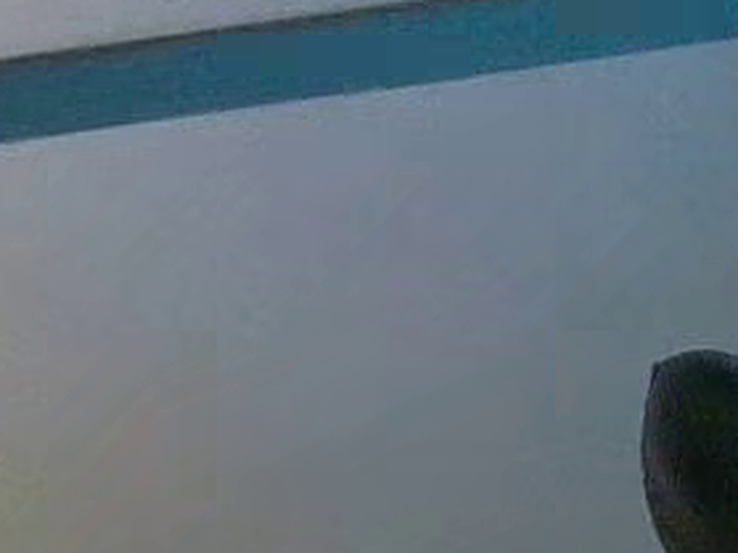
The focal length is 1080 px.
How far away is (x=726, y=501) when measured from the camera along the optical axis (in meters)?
0.09

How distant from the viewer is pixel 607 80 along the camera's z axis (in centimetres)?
42.6

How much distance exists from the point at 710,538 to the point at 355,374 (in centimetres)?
41.5

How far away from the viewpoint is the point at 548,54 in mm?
420

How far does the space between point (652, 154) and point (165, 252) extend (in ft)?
0.68

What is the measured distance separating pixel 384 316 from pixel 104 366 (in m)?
0.14

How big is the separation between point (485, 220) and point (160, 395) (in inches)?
7.10

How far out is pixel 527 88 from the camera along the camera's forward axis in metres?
0.43

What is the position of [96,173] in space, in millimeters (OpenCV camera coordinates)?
(-117, -44, 453)

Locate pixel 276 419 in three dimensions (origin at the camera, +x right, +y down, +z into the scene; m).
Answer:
(-0.046, 0.070, 0.527)

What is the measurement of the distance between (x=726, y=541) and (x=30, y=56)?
384mm

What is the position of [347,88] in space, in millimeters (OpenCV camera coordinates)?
(-9, -74, 430)

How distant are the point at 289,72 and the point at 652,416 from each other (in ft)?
1.11

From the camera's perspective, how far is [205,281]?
48.2 centimetres

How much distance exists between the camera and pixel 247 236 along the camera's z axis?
46.9cm

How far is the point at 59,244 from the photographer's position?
47.4 cm

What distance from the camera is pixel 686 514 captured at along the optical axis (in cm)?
10.1

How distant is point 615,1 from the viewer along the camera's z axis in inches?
16.08
